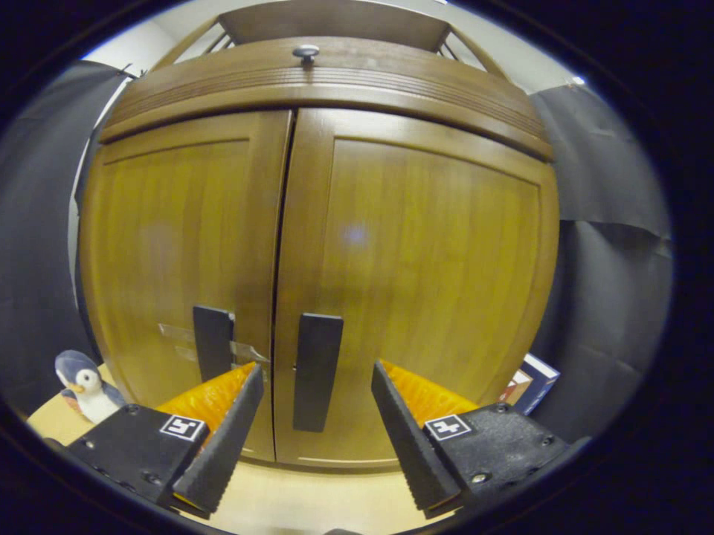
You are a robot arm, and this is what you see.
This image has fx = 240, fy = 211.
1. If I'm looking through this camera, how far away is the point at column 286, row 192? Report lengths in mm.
Its depth is about 173 mm.
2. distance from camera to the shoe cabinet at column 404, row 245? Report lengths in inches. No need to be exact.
About 7 in.
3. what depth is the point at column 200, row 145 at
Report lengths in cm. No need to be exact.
About 16 cm.
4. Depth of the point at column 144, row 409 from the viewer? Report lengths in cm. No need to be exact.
It's roughly 5 cm from the lens.
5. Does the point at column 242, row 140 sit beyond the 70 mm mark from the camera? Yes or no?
Yes.
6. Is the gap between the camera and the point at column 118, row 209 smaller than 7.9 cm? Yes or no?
No.
